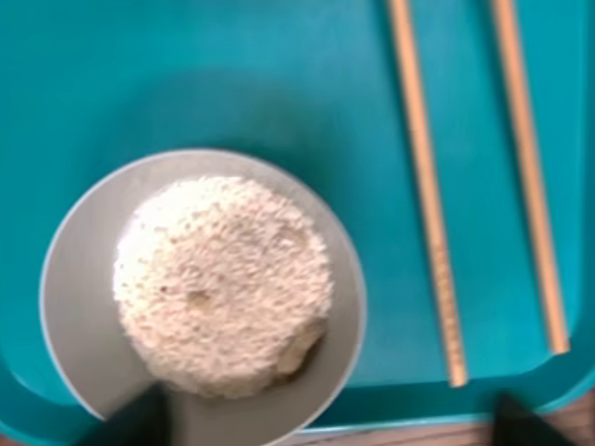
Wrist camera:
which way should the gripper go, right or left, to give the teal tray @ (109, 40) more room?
right
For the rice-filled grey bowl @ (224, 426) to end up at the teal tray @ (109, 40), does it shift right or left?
left
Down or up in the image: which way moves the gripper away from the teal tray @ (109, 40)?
down
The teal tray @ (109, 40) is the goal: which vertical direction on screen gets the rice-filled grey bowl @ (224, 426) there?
up
